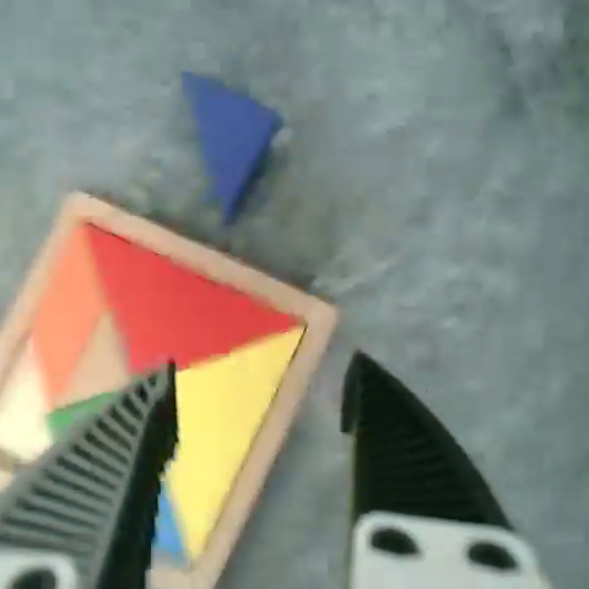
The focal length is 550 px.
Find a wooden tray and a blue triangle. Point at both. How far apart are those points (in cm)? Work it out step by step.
Wooden tray: pixel (318, 318), depth ~ 21.5 cm
Blue triangle: pixel (230, 129), depth ~ 23.0 cm
Offset across the image ~ 8.5 cm
Depth offset = 23.0 - 21.5 = 1.5 cm
Distance = sqrt(offset across the image**2 + depth offset**2) = sqrt(8.5**2 + 1.5**2) = 8.6 cm
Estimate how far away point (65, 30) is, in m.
0.248
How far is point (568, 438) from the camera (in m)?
0.210
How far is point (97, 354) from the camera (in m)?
0.230
